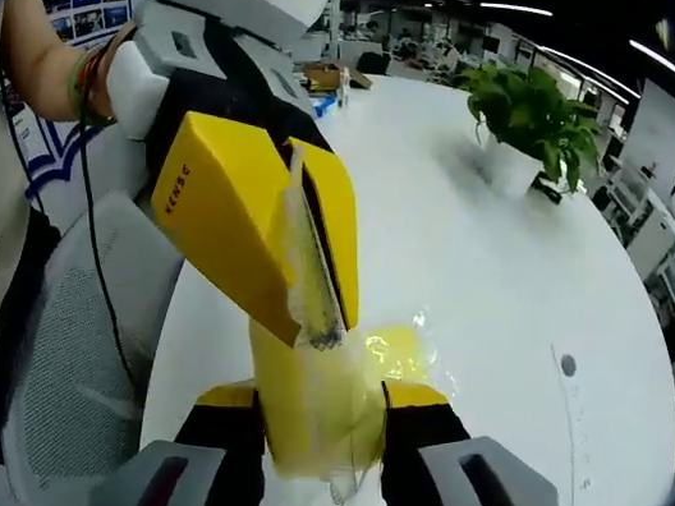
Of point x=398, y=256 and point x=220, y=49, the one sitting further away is point x=398, y=256.
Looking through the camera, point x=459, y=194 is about 54.1 cm away.
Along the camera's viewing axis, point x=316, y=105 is 78.0 cm out.
